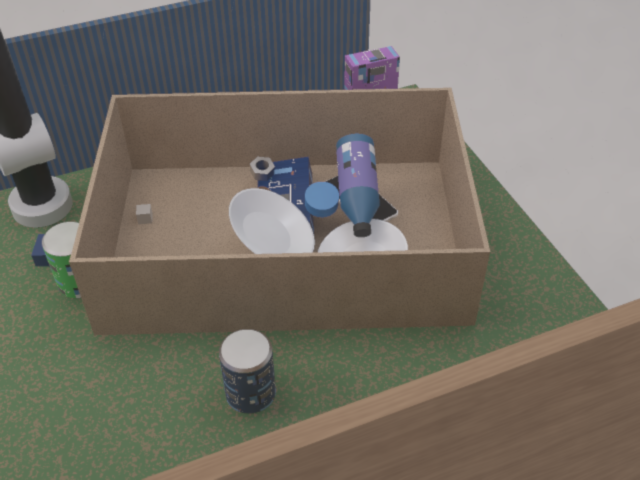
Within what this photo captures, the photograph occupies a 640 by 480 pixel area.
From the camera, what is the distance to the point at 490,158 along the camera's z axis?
108.16 inches

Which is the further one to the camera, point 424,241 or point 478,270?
point 424,241

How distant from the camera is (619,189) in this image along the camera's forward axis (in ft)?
8.641

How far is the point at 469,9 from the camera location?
3421 millimetres

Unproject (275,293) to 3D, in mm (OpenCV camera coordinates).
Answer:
(-67, 80, 1213)

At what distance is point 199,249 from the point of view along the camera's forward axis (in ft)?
4.586

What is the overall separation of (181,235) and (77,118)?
52.1 cm

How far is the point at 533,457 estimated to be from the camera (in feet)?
2.544

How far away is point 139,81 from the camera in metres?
1.770

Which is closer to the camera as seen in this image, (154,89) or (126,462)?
(126,462)

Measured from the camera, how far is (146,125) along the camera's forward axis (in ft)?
4.829

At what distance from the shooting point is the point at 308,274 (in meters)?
1.184

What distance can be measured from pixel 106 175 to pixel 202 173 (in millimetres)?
231

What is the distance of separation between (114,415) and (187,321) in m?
0.178

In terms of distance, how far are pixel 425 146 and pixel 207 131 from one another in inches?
16.01

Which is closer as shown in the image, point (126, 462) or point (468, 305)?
point (126, 462)

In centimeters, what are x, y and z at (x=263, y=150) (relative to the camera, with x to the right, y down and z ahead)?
(-10.6, -16.8, 152.1)
